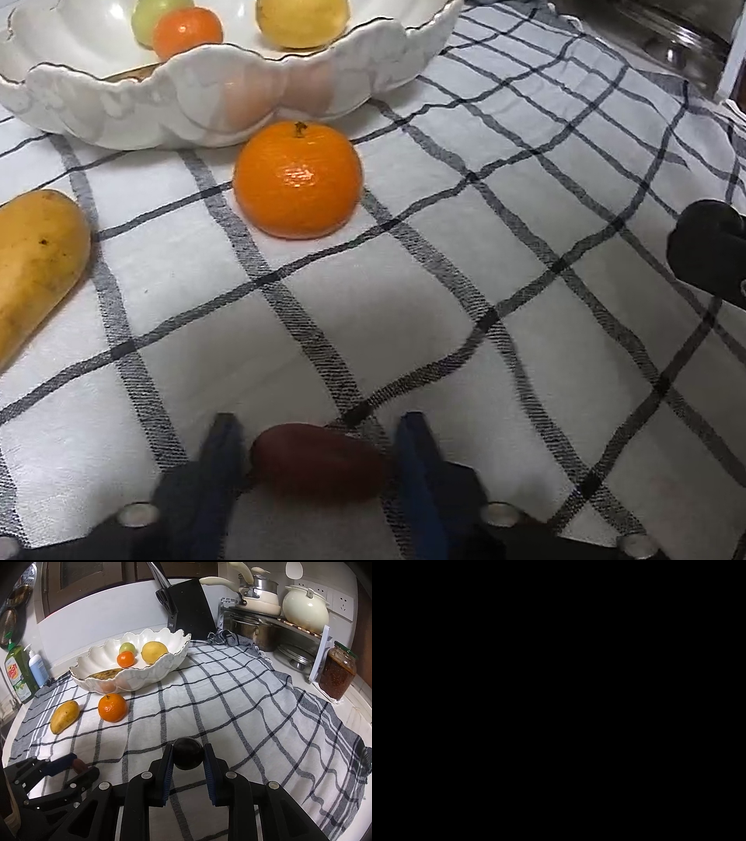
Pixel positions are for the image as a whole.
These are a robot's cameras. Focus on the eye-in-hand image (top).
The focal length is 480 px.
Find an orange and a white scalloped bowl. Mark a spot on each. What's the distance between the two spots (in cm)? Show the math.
Orange: at (297, 179), depth ≈ 15.7 cm
White scalloped bowl: at (135, 102), depth ≈ 15.8 cm
Difference in the image plane ≈ 6.9 cm
Depth difference = 15.8 - 15.7 = 0.1 cm
Straight-line distance = √(difference in the image plane² + depth difference²) = √(6.9² + 0.1²) = 6.9 cm
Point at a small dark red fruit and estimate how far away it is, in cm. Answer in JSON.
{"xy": [315, 460], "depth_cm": 11.0}
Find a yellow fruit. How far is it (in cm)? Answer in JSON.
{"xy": [302, 9], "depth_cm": 25.3}
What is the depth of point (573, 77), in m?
0.30
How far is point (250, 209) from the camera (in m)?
0.17
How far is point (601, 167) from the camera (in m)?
0.22
